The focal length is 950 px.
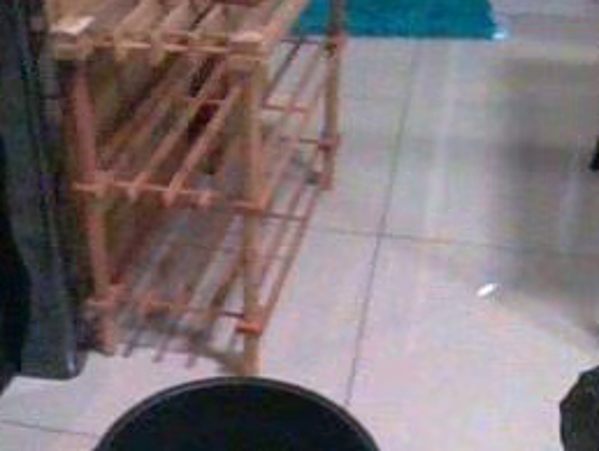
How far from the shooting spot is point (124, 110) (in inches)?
48.45

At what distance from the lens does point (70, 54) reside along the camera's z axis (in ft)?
3.312

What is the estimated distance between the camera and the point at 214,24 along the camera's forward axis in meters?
1.031

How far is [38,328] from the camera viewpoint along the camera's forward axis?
44.48 inches

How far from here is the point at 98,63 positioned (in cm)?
112.5

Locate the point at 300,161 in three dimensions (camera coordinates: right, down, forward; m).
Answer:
(-0.003, -0.104, 1.601)

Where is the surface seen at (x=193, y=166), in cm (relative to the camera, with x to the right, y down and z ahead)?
(-12.9, -7.0, 114.0)

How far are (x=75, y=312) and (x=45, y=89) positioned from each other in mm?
283

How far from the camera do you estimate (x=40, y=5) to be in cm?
99.0

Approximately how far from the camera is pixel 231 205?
1.049 m

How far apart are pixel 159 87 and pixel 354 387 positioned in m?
0.500

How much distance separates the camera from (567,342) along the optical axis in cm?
125.3

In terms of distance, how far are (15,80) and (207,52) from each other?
20.3 centimetres

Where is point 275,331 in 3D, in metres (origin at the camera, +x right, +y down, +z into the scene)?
(-0.035, 0.141, 1.254)

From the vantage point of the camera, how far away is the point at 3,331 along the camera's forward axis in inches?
43.56
